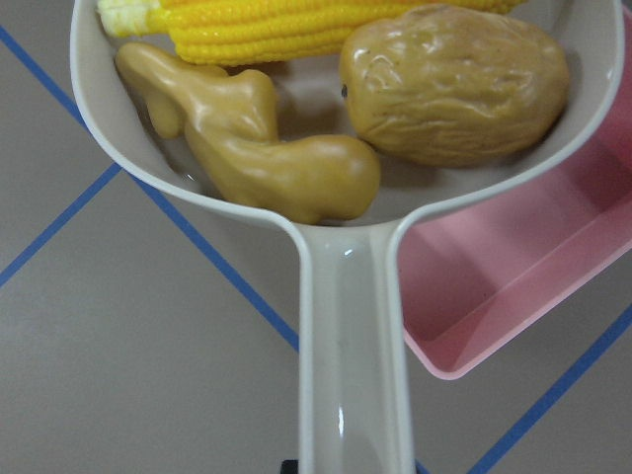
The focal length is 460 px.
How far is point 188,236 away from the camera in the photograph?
0.40 m

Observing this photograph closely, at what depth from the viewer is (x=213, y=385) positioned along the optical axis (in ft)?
1.25

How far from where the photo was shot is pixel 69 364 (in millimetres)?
396

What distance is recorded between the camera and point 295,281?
15.12 inches

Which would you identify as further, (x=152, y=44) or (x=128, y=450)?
(x=128, y=450)

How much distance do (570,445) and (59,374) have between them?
1.369 feet

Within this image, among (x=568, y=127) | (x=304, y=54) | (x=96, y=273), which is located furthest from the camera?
(x=96, y=273)

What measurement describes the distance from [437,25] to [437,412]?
0.950ft

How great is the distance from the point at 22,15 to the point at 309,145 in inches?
17.23

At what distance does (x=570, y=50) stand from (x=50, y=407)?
45.0 centimetres

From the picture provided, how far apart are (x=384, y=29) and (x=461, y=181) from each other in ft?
0.23

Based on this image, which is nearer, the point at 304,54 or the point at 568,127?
the point at 568,127

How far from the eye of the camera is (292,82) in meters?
0.21

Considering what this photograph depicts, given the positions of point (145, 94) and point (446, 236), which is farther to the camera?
point (446, 236)

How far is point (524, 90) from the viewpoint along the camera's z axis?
16.9 cm

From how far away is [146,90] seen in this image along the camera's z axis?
0.635 ft

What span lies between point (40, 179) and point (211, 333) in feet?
0.71

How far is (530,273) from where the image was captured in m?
0.36

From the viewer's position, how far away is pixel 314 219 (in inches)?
7.00

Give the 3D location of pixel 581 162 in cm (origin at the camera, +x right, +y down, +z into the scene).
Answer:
(21.2, -6.2, 36.7)

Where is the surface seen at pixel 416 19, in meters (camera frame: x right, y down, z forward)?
(0.037, -0.082, 0.171)

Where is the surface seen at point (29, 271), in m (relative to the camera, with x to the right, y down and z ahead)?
(-0.257, 0.028, 0.411)

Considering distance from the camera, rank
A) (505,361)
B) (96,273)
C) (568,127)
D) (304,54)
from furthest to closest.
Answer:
(96,273) > (505,361) > (304,54) > (568,127)
